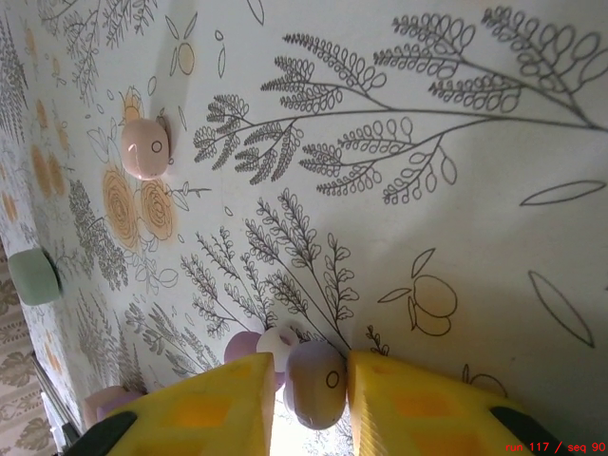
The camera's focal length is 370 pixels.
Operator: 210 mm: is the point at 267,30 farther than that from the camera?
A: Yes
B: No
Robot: B
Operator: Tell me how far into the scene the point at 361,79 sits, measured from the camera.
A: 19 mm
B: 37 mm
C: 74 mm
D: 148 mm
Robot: C
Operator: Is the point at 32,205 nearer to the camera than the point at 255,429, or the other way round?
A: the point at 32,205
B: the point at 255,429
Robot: B
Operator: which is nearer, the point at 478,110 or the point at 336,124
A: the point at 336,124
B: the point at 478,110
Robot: B
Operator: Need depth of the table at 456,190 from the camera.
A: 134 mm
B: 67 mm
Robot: B
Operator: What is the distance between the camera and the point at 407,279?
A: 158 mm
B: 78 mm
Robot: B
